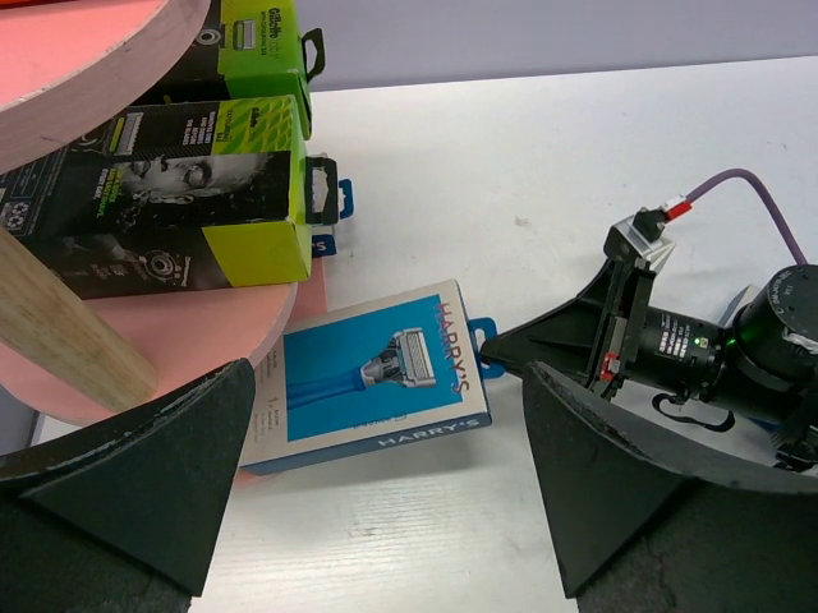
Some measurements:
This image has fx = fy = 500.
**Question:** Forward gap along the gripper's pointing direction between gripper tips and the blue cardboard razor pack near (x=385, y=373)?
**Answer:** 11 centimeters

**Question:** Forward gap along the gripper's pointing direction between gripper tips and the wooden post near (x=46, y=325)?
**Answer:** 3 centimeters

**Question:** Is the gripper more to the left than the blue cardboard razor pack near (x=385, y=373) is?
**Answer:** no

